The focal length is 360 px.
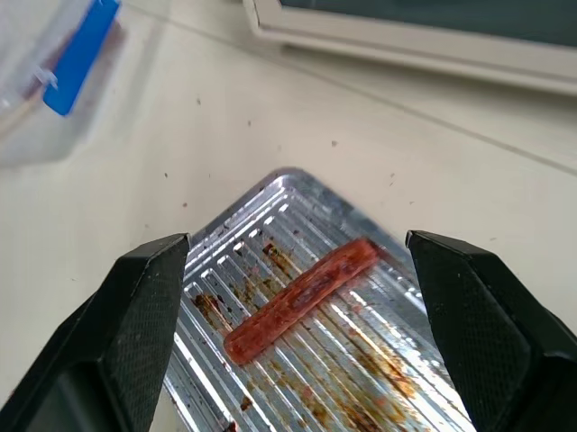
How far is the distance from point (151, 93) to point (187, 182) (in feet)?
0.43

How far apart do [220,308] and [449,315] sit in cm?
14.8

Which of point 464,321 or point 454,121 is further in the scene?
point 454,121

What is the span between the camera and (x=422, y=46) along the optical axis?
235 millimetres

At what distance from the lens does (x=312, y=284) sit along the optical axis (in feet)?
0.65

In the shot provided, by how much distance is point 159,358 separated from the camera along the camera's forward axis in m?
0.07

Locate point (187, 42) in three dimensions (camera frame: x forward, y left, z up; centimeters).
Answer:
(38.0, 10.3, 18.4)

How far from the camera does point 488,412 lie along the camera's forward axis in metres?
0.07

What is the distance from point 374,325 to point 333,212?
72 mm

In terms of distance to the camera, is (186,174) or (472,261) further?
(186,174)

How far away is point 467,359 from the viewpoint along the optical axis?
7.1 centimetres

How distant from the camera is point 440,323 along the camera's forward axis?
83 mm

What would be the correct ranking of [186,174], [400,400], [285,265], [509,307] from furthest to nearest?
[186,174] > [285,265] > [400,400] > [509,307]

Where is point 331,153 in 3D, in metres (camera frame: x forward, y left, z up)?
(0.249, -0.033, 0.043)

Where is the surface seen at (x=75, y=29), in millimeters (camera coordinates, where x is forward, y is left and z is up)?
(304, 180, 160)

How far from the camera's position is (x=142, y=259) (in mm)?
73

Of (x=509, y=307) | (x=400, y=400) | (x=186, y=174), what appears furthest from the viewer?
(x=186, y=174)

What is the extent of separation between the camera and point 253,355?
18.4 cm

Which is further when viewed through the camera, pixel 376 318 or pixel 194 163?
pixel 194 163

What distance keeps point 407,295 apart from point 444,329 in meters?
0.11

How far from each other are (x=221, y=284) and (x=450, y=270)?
0.15m

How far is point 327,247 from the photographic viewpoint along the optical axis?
210 mm

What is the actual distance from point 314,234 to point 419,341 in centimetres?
8.2
